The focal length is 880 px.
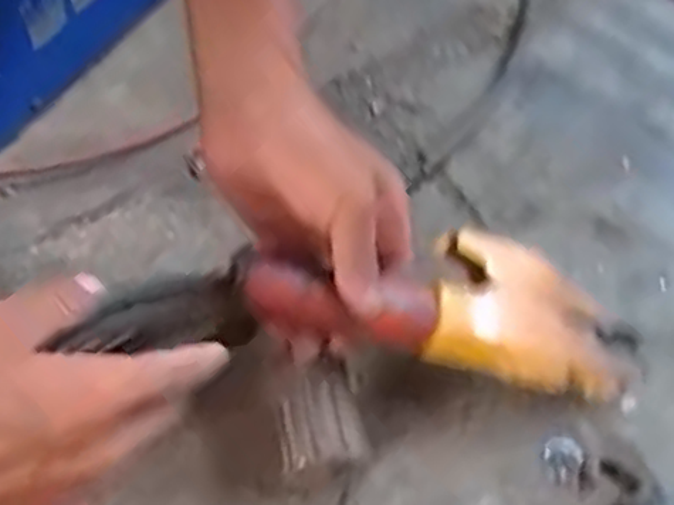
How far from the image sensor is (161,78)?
25.23 inches

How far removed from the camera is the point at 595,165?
0.606m

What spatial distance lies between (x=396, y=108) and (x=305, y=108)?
0.245m

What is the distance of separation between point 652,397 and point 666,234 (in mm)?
126

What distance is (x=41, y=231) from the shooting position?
1.838ft

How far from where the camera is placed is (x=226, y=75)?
0.399 metres

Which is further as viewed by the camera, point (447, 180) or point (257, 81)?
point (447, 180)

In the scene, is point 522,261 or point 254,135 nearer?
point 254,135

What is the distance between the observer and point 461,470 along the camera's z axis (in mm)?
482

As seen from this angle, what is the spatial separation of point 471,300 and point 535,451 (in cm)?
9.4

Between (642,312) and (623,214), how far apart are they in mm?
73

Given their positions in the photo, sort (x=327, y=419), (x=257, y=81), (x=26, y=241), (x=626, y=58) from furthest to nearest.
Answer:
(x=626, y=58) > (x=26, y=241) > (x=327, y=419) > (x=257, y=81)

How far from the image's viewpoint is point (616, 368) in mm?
489

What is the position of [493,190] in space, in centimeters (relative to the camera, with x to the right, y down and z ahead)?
(10.5, -4.2, 59.3)

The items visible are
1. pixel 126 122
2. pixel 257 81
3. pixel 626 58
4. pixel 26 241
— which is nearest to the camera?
pixel 257 81

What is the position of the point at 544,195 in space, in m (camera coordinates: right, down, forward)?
(0.139, -0.039, 0.591)

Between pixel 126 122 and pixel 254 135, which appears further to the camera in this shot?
pixel 126 122

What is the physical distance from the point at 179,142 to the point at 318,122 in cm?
21.7

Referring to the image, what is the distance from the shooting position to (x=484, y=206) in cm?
59.5

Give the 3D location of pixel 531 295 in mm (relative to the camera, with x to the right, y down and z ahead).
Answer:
(106, 24, 478)

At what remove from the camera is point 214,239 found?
0.560m

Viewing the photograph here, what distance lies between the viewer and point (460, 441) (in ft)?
1.608

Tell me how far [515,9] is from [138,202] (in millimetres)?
333
